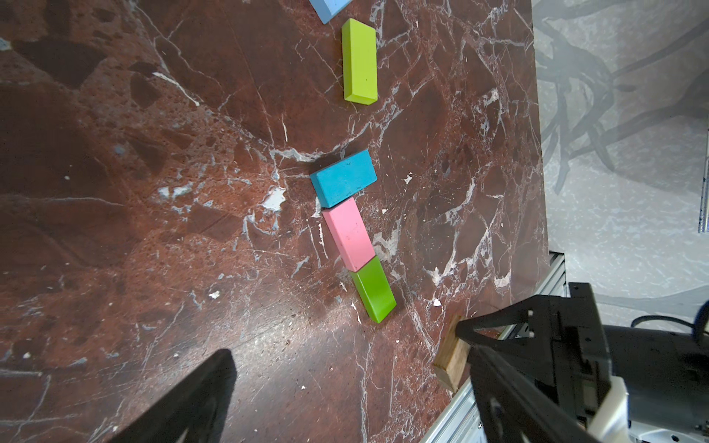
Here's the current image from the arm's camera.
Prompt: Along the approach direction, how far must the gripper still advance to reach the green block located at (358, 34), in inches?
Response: About 8.1 inches.

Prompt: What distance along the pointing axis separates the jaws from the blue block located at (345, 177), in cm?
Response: About 15.2 centimetres.

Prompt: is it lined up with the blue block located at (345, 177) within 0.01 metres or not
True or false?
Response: False.

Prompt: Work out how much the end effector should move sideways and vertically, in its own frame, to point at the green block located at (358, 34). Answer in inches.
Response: 0.2 inches right; 5.0 inches up.

